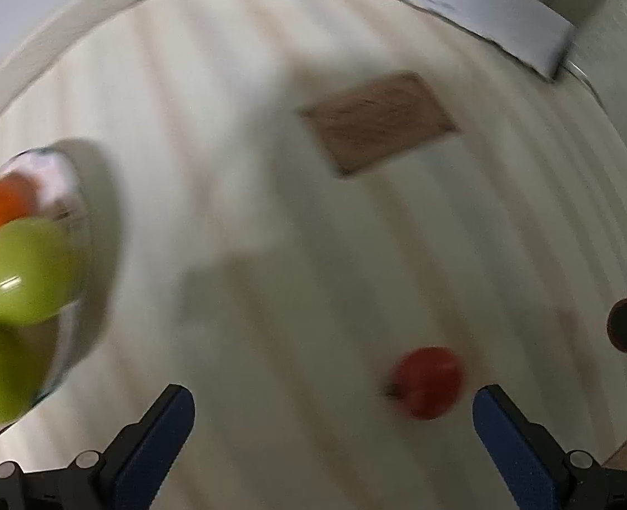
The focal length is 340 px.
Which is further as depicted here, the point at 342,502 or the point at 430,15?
the point at 430,15

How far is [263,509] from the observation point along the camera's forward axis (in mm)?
138

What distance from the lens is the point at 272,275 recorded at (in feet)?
0.523

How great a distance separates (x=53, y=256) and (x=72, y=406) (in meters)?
0.098

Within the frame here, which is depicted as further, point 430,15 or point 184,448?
point 430,15

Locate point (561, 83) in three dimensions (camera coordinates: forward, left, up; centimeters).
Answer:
(17.3, -17.3, 12.9)

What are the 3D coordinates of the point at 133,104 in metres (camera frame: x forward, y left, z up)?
(0.185, 0.118, 0.100)

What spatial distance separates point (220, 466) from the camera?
0.143 metres

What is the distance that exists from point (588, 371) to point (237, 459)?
20.1 cm

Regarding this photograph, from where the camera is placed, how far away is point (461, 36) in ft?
0.595

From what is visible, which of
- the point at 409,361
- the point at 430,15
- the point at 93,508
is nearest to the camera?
the point at 93,508

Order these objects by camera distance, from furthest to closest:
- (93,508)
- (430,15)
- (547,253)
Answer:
(430,15) > (547,253) > (93,508)

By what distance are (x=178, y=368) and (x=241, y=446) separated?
50mm

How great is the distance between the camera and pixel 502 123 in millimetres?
168

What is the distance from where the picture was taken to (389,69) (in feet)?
0.583

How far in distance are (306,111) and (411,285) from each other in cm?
10.7

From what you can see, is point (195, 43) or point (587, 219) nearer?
point (587, 219)

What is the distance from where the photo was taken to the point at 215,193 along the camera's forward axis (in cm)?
16.9

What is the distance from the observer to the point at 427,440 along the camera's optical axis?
141 mm

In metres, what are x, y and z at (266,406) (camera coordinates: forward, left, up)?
(0.148, 0.023, -0.071)

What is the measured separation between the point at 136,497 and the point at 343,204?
0.477 ft

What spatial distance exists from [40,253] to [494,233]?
0.720 ft

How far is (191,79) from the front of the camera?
185mm
